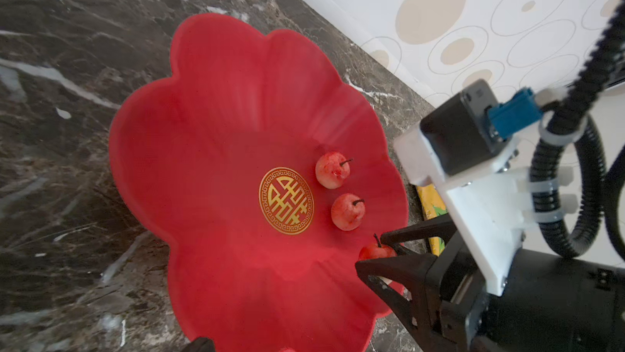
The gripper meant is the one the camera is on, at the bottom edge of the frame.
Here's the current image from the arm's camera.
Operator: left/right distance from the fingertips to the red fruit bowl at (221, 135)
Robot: 93 millimeters to the left
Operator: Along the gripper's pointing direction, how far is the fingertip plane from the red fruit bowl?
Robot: Approximately 142 millimeters
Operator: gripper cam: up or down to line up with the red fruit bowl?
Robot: Up
